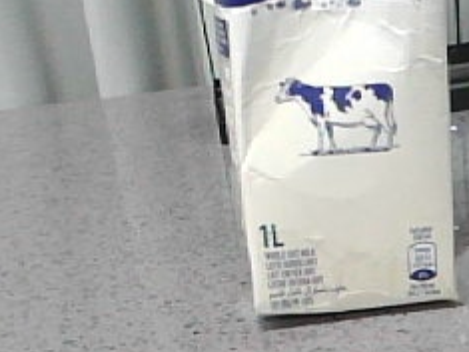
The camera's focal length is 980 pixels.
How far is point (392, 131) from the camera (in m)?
0.326
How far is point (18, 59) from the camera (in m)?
0.750
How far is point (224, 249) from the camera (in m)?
0.438
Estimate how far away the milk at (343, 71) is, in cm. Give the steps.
Physical span ≈ 7.3 cm
Endpoints: (224, 76), (446, 68)
Span in pixels = √((446 − 224)² + (76 − 68)²) = 222 px
Distance = focal length × physical span ÷ span in pixels = 980 × 7.3 ÷ 222 = 32.2 cm
